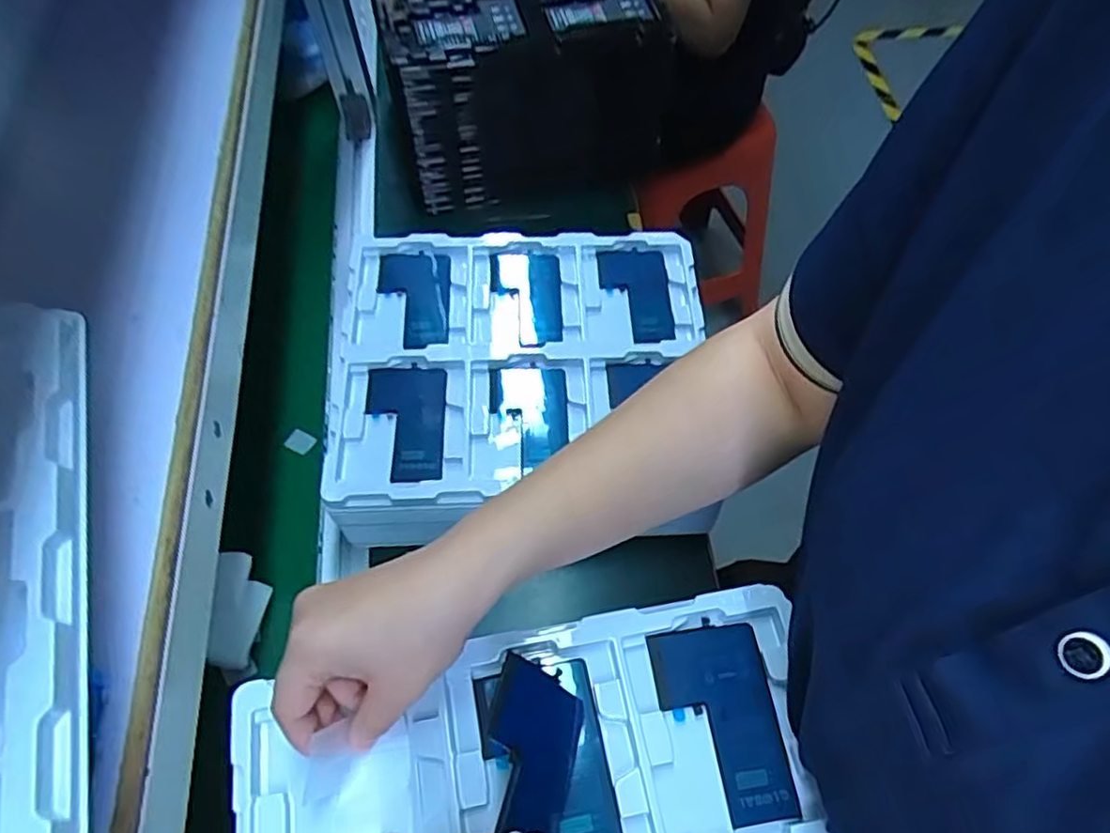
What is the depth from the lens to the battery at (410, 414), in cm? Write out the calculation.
Edge pixels: (405, 367), (405, 483)
Actual span parallel to the image plane ≈ 9.6 cm
Span in pixels = 483 - 367 = 116 px
Focal length ≈ 690 px
Distance from the camera = focal length · actual span / span in pixels = 690 · 9.6 / 116 = 57.1 cm
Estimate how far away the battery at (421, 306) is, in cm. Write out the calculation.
Edge pixels: (413, 253), (413, 349)
Actual span parallel to the image plane ≈ 8.9 cm
Span in pixels = 349 - 253 = 96 px
Distance from the camera = focal length · actual span / span in pixels = 690 · 8.9 / 96 = 64.0 cm
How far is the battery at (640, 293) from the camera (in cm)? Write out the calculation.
Edge pixels: (630, 248), (643, 344)
Actual span parallel to the image plane ≈ 9.1 cm
Span in pixels = √((643 - 630)² + (344 - 248)²) = 97 px
Distance from the camera = focal length · actual span / span in pixels = 690 · 9.1 / 97 = 64.7 cm
